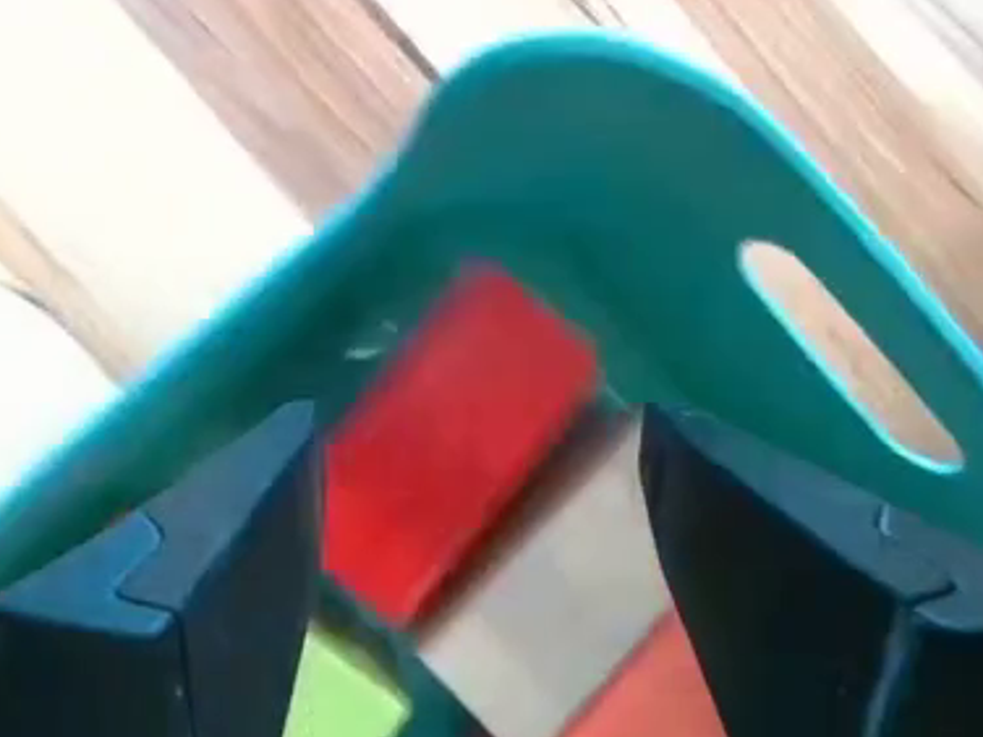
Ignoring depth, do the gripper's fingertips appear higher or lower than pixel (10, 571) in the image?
Higher.

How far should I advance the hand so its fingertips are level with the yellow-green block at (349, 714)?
0.8 in.

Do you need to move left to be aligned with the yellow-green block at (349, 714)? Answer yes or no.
Yes.

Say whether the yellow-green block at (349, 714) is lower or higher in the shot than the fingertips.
Lower.

